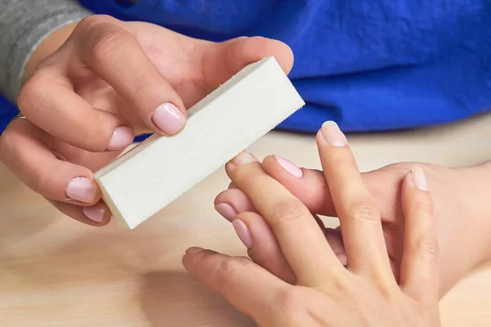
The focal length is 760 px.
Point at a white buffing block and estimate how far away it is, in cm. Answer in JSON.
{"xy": [198, 142], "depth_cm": 31.1}
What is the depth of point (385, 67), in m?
0.450
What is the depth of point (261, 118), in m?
0.317
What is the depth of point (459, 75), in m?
0.445
